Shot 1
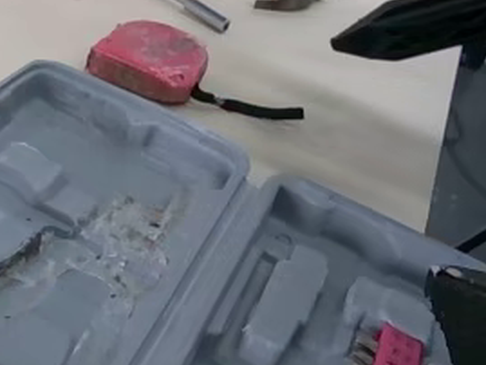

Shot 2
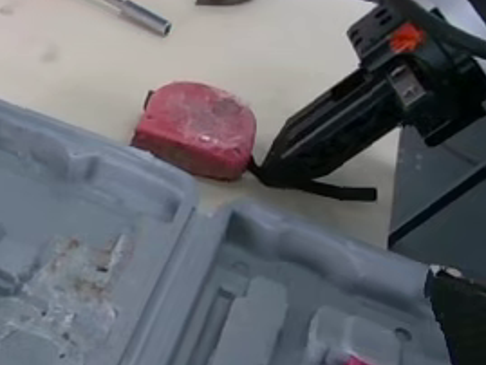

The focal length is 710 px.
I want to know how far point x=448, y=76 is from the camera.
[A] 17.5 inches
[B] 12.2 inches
[B] 12.2 inches
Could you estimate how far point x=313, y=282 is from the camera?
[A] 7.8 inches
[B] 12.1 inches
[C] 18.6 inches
[B] 12.1 inches
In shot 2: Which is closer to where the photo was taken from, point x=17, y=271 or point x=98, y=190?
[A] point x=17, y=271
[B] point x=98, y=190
[A] point x=17, y=271
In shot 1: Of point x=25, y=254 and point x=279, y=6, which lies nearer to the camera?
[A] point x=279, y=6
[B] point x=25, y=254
[B] point x=25, y=254
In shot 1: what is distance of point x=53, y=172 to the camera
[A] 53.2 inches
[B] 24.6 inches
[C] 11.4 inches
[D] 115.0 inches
[C] 11.4 inches
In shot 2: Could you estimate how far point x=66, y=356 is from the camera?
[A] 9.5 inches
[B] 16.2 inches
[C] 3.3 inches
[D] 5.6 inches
[A] 9.5 inches
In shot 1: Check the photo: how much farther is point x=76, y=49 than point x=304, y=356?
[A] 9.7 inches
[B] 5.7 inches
[B] 5.7 inches
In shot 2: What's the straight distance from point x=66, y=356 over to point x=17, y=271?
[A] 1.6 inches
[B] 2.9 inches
[A] 1.6 inches
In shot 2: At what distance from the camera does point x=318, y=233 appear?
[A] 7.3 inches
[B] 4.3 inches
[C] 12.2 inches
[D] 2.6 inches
[C] 12.2 inches
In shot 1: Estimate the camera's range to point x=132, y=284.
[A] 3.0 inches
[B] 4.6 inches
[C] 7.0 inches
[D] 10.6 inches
[D] 10.6 inches
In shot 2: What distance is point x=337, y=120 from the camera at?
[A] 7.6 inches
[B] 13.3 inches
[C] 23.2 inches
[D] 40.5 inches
[B] 13.3 inches
